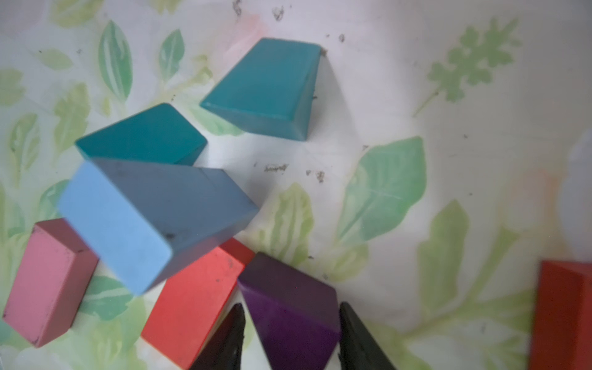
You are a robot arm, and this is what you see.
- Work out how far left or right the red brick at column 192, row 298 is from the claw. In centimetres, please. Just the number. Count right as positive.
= -5
